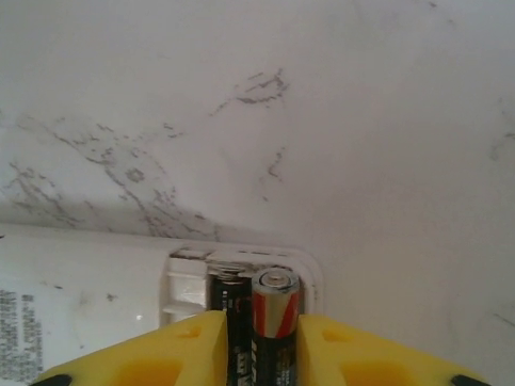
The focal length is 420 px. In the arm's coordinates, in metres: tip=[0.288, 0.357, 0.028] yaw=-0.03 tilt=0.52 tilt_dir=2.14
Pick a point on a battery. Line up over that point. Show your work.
Battery: at (275, 285)
Going straight down, the gripper lands at: (262, 333)
Error right in the image ≈ 0.003 m
Error up in the image ≈ 0.011 m
Image right, in the arm's axes = (cos(yaw), sin(yaw)) = (cos(-0.03), sin(-0.03)) = (1.000, -0.030)
Image up, in the arm's axes = (-sin(yaw), cos(yaw)) = (0.030, 1.000)
Move = error right * image right + error up * image up = 0.003 * (1.000, -0.030) + 0.011 * (0.030, 1.000) = (0.003, 0.011) m
Goal = tip + move = (0.288, 0.357) + (0.003, 0.011) = (0.291, 0.368) m
Distance to move = sqrt(0.003^2 + 0.011^2) = 0.011 m
Lined up to begin with (within 0.02 m)? 0.011 < 0.02, so yes
